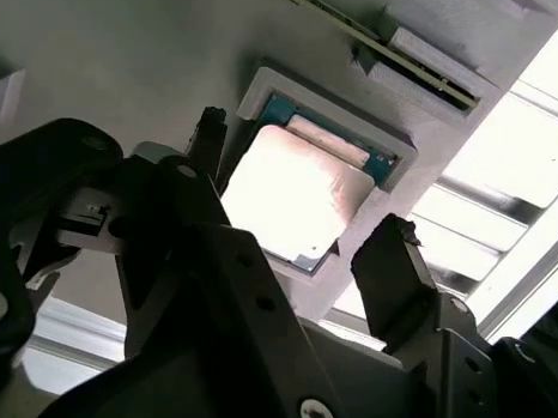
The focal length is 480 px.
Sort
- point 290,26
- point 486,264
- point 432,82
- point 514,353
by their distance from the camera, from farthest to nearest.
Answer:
point 486,264 > point 290,26 > point 432,82 > point 514,353

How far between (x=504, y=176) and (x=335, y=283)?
0.077 metres

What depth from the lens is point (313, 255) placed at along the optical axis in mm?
172

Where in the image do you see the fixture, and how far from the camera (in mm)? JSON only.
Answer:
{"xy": [66, 31], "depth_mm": 148}

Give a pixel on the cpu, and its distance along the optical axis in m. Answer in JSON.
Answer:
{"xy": [292, 191], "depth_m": 0.158}

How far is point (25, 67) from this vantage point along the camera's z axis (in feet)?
0.504

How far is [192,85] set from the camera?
0.512 feet

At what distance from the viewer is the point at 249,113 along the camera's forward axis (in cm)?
14.7

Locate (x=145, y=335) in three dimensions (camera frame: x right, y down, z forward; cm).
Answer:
(-2.6, 2.5, 9.3)

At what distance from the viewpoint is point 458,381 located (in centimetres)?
8.4

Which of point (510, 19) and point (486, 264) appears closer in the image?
point (510, 19)

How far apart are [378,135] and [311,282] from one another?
61 mm

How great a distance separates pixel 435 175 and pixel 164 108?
0.097 meters

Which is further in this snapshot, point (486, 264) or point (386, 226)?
point (486, 264)

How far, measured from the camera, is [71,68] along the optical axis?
0.154 metres

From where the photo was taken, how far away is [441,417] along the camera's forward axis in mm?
74

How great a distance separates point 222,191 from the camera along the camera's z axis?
16.2 cm

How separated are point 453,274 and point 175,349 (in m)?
0.160

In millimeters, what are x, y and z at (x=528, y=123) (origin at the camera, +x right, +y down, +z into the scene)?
(87, -30, 168)
